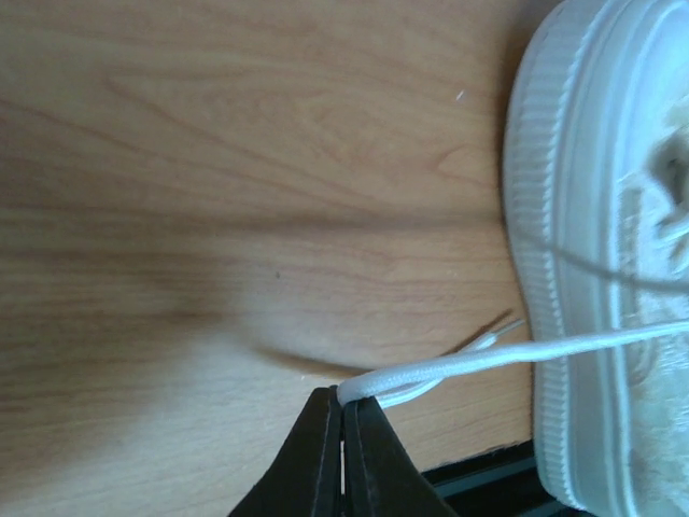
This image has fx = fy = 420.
<question>Find the distance between the surface at 631,255 and the surface at 327,78.
1. 6.1 centimeters 2. 3.0 centimeters 3. 26.1 centimeters 4. 12.6 centimeters</question>
<answer>4. 12.6 centimeters</answer>
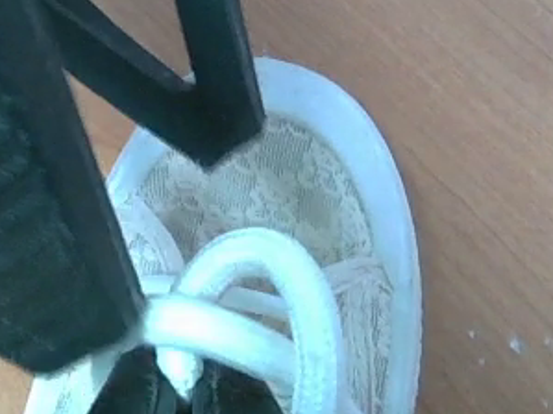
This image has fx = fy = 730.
<question>Find the distance between the surface at 343,113 and the surface at 374,220.
1. 6.9 centimeters 2. 15.2 centimeters 3. 3.2 centimeters</question>
<answer>3. 3.2 centimeters</answer>
